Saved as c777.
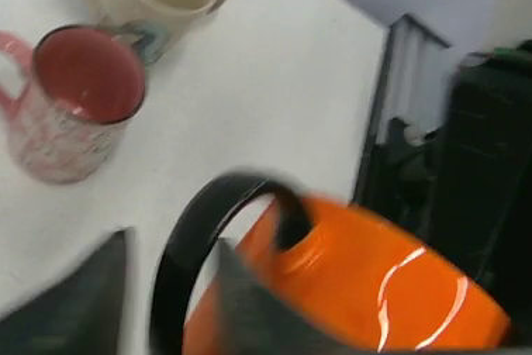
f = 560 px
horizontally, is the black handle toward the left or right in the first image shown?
left
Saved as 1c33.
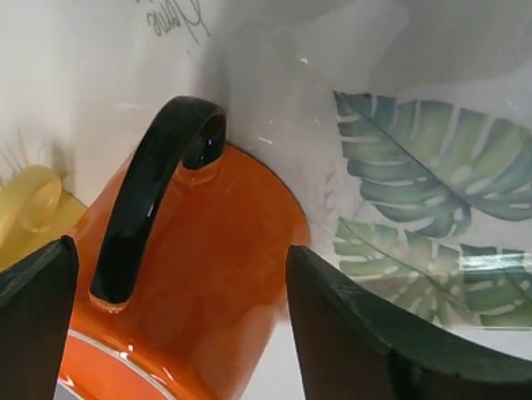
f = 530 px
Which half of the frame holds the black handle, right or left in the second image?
left
